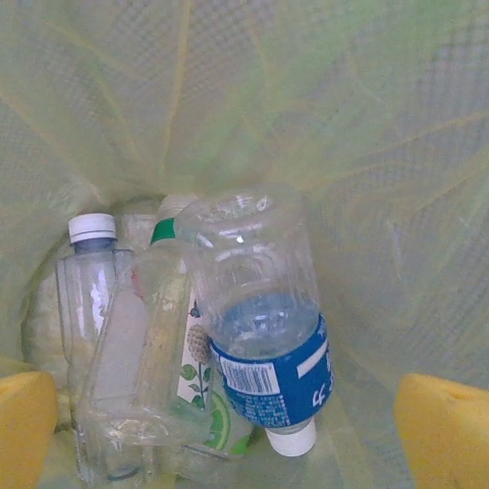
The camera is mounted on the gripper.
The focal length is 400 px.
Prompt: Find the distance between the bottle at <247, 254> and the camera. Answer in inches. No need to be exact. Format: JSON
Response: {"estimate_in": 7}

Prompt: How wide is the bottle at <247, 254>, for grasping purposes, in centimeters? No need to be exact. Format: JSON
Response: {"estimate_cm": 6}

